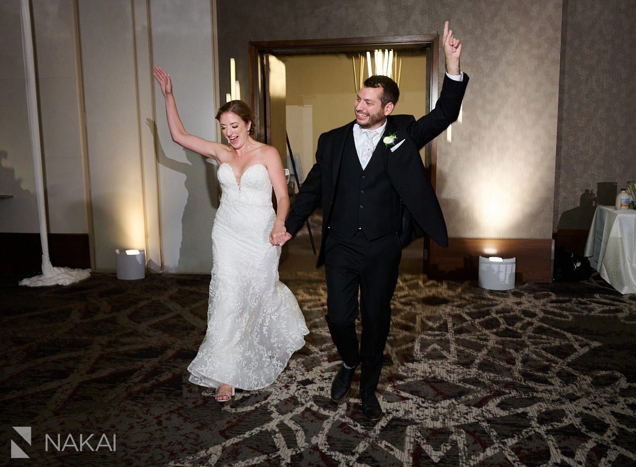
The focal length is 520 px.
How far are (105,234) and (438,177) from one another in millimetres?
3830

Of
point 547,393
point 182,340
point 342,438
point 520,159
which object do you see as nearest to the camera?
point 342,438

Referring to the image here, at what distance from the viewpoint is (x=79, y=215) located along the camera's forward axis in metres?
6.03

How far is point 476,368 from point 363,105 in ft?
6.01

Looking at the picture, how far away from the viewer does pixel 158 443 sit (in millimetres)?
2420

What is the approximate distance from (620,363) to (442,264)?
7.98ft

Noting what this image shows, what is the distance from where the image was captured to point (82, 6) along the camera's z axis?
18.6 ft

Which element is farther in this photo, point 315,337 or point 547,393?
point 315,337

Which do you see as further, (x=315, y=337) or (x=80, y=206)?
(x=80, y=206)

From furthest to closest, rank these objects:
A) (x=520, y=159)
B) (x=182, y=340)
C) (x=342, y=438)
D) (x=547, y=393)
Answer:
1. (x=520, y=159)
2. (x=182, y=340)
3. (x=547, y=393)
4. (x=342, y=438)

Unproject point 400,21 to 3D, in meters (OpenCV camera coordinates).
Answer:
(0.86, -2.19, 5.36)

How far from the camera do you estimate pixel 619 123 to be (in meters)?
5.88

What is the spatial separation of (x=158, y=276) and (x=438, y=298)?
3088mm

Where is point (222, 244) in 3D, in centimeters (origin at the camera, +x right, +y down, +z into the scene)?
(-57, 6, 308)

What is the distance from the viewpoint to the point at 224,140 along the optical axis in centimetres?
570

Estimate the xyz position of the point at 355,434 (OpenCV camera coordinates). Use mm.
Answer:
(182, 965, 2488)

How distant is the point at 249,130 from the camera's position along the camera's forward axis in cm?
326

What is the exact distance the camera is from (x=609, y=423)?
2.57m

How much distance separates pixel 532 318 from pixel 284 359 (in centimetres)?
221

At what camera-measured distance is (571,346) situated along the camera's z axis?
3629 mm

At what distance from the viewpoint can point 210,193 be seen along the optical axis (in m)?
5.82

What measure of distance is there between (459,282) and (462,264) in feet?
0.69
